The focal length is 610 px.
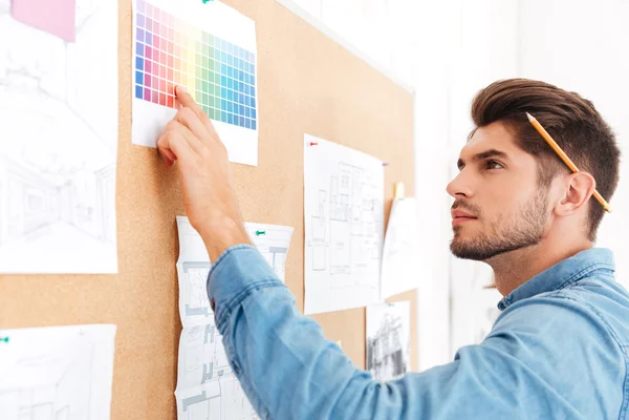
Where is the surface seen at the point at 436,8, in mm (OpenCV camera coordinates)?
(368, -605, 1825)

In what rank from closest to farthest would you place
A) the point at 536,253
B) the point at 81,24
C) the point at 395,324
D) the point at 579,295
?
the point at 81,24 → the point at 579,295 → the point at 536,253 → the point at 395,324

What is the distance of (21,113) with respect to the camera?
1.98 feet

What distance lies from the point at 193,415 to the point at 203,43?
0.50 meters

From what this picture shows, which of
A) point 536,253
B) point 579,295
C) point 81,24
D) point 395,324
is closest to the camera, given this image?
point 81,24

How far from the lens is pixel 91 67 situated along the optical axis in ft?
2.21

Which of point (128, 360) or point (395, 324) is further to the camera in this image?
point (395, 324)

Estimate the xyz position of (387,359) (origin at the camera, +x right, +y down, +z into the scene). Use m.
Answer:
(0.17, 0.35, 1.42)

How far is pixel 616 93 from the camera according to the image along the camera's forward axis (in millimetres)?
2002

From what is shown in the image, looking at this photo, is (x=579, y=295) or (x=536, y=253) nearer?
(x=579, y=295)

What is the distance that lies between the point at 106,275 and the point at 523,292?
664 mm

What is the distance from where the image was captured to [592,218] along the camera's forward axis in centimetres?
106

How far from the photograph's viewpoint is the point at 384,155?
144 cm

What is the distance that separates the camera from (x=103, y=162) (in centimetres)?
69

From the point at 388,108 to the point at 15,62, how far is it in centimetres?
100

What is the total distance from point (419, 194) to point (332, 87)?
62 centimetres

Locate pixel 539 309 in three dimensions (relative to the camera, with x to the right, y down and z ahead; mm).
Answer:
(291, 128, 784)

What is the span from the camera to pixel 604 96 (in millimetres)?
2021

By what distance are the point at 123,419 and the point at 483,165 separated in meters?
0.71

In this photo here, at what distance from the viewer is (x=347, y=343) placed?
1232 mm

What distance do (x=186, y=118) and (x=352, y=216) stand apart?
574mm

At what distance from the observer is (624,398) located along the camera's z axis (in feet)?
2.51

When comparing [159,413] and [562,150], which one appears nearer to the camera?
[159,413]
